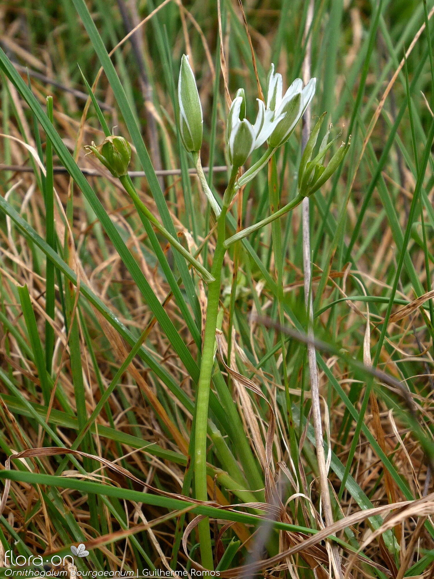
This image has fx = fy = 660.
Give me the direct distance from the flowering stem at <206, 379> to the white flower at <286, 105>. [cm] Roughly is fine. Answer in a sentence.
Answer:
The vector from the flowering stem at <206, 379> to the white flower at <286, 105> has a length of 7 cm.
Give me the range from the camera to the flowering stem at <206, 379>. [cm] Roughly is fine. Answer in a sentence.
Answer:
The flowering stem at <206, 379> lies at roughly 16 cm from the camera.
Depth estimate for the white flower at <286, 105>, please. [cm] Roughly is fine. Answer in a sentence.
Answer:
From the lens, the white flower at <286, 105> is about 15 cm away.
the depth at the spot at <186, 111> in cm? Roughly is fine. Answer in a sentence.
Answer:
The distance between the lens and the spot at <186, 111> is 15 cm.
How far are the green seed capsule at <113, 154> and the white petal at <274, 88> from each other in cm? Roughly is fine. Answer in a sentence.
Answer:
From the green seed capsule at <113, 154> to the white petal at <274, 88> it is 4 cm.
